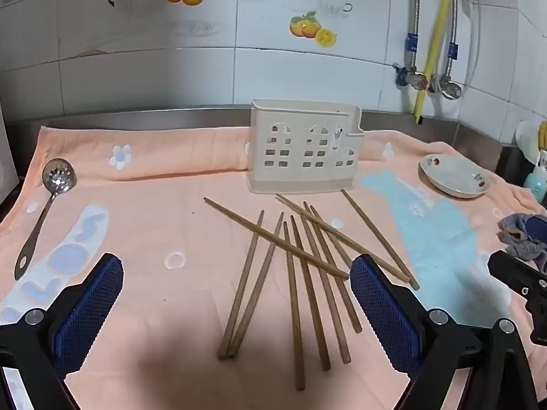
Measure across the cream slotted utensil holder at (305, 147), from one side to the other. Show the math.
Physical size ≈ 15.9 cm
Edge pixels: (304, 193), (308, 101)
Size in the image = √((308 − 304)² + (193 − 101)²) = 92 px
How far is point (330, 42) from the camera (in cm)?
49.0
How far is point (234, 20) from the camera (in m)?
0.45
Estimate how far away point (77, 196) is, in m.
0.43
